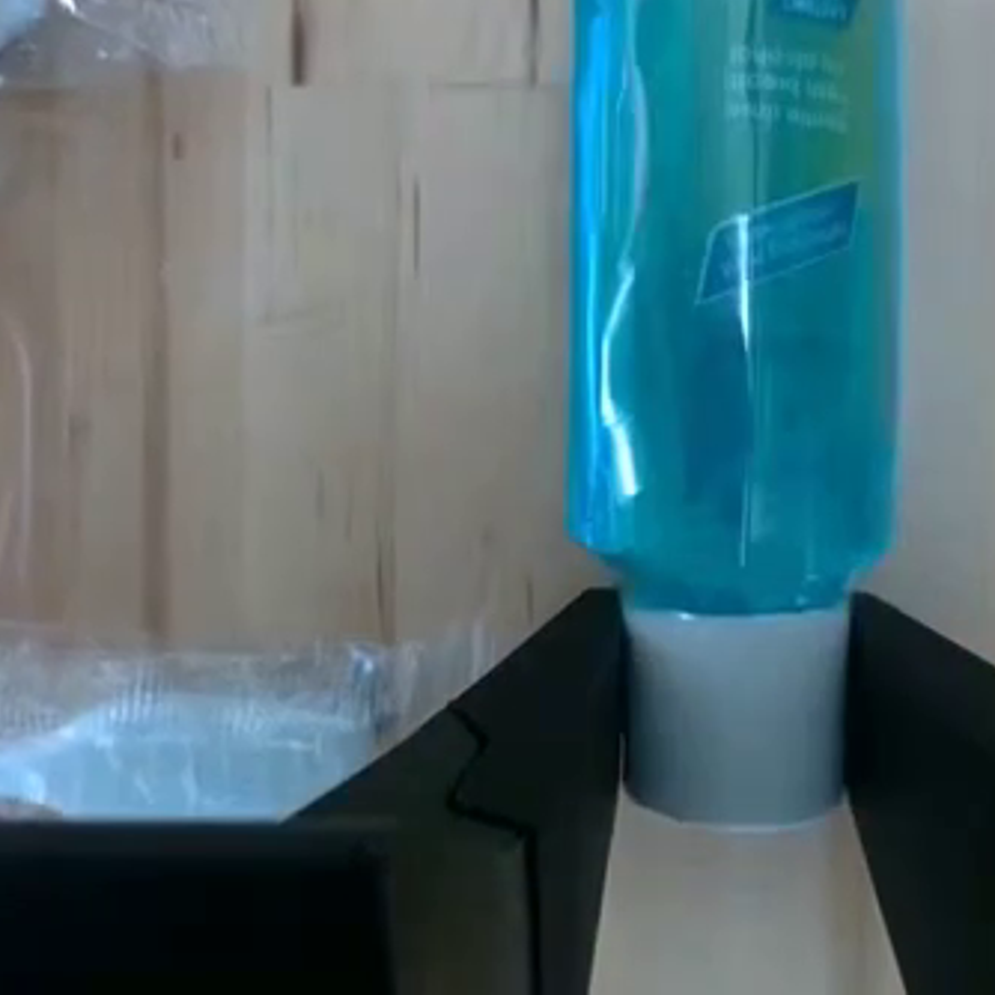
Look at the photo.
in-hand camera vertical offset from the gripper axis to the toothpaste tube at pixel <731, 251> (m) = 0.04 up
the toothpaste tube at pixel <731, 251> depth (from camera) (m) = 0.08
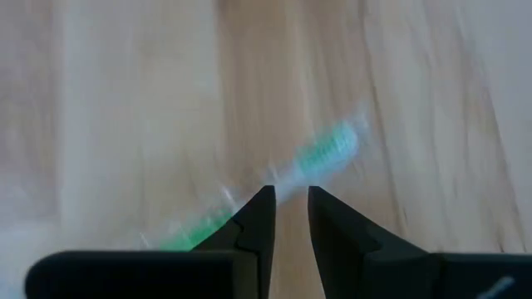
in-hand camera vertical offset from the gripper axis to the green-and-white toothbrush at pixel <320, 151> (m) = 0.01 up
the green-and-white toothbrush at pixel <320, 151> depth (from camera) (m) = 0.13
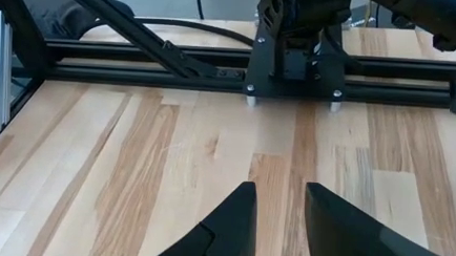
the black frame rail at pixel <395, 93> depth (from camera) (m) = 0.43
